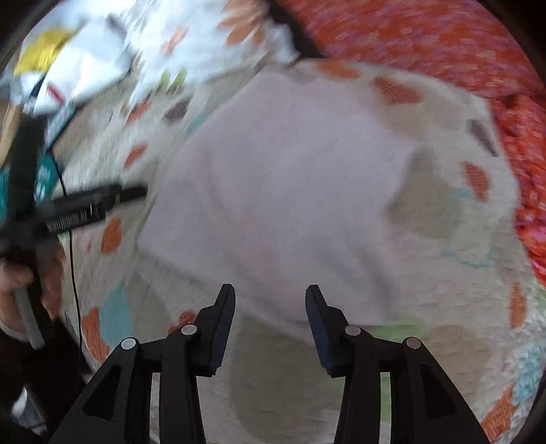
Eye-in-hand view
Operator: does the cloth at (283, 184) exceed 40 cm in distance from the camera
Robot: nope
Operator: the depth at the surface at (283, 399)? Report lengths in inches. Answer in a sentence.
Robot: The distance between the lens and the surface at (283, 399) is 4.9 in.
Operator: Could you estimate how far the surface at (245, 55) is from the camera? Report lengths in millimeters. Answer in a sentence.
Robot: The surface at (245, 55) has a depth from the camera of 304 mm.
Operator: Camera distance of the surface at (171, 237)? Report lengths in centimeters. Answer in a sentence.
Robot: The camera sees the surface at (171, 237) at a depth of 19.2 cm.
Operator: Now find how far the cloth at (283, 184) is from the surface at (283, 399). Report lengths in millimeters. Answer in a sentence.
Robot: The segment joining the surface at (283, 399) and the cloth at (283, 184) has a length of 180 mm.
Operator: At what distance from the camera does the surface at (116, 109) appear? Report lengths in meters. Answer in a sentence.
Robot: From the viewpoint of this photo, the surface at (116, 109) is 0.428 m away.
